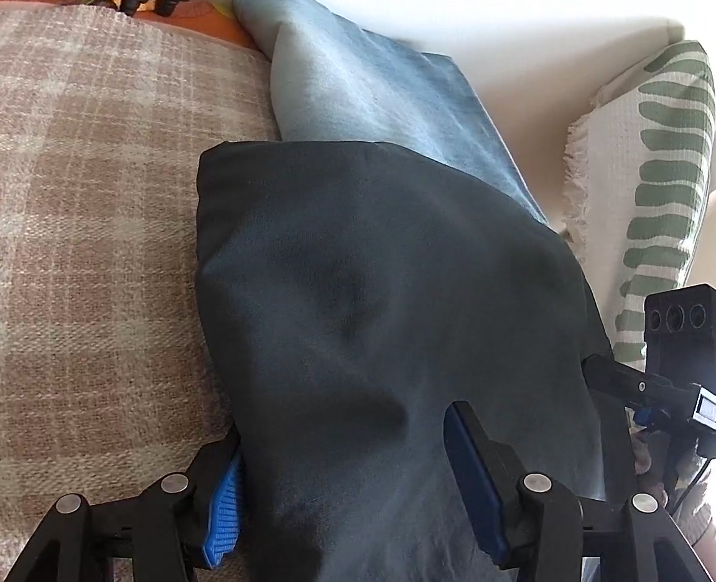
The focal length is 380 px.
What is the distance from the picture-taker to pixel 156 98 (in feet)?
0.490

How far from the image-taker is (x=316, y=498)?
0.300ft

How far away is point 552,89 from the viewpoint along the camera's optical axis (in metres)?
0.442

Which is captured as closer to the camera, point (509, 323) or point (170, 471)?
point (170, 471)

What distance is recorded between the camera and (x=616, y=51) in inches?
14.64

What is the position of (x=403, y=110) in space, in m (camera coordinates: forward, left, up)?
(0.245, -0.031, 0.126)

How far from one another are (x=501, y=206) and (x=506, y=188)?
8.9 centimetres

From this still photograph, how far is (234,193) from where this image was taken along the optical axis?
117 mm

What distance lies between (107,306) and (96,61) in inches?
5.36

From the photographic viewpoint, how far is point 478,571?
4.32 inches

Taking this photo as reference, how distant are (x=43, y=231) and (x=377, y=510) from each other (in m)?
0.140

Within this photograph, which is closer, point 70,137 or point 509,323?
point 70,137

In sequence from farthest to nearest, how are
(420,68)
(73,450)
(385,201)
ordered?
(420,68)
(385,201)
(73,450)

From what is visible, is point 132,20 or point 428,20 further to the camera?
point 428,20

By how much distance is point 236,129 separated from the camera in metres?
0.175

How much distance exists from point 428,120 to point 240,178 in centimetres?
19.5

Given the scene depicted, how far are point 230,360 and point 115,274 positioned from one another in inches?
2.00

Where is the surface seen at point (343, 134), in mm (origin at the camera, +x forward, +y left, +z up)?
(175, 7, 75)

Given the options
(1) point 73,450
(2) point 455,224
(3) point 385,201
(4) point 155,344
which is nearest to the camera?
(1) point 73,450

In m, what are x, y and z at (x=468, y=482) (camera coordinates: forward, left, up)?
(0.089, -0.029, -0.050)

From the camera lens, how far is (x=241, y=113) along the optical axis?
18.3 centimetres

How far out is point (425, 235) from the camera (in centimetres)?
15.1
